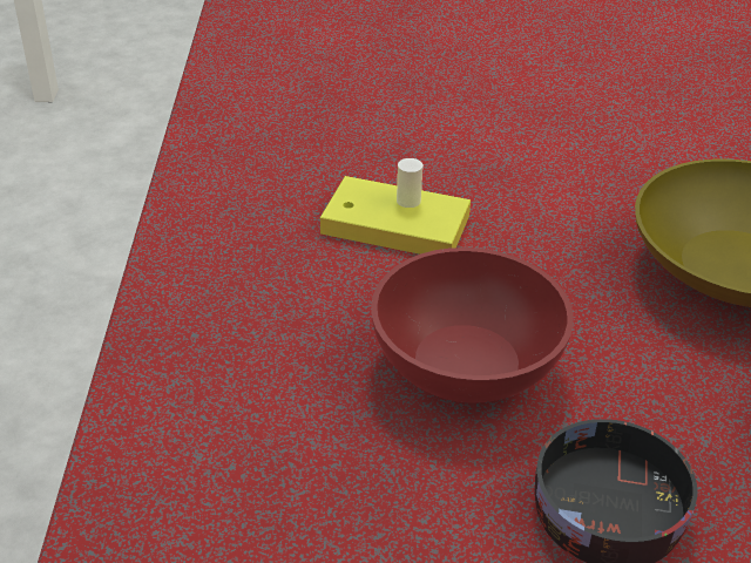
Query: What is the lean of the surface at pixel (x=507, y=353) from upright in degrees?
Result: Around 89 degrees.
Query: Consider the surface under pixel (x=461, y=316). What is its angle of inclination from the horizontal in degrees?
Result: Around 38 degrees.
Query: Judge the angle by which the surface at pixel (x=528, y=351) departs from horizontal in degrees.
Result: Around 40 degrees.
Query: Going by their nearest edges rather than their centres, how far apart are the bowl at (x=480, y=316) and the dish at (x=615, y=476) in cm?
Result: Around 2.7 centimetres.
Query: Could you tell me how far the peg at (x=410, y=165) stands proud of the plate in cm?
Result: Around 2.5 centimetres.
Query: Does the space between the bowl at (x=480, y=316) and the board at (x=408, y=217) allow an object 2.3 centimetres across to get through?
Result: Yep.
